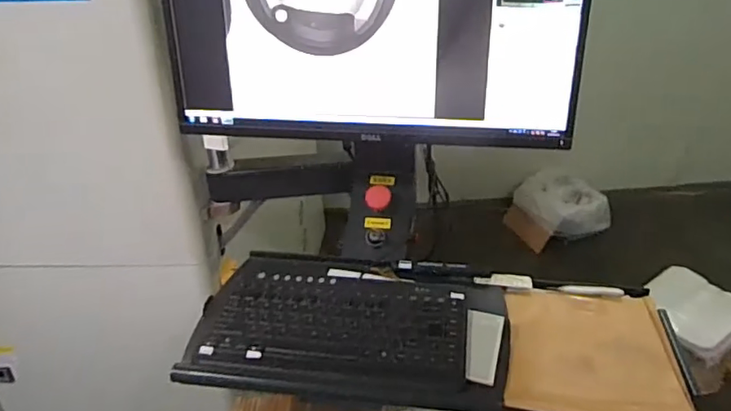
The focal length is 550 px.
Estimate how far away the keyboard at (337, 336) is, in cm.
69.3
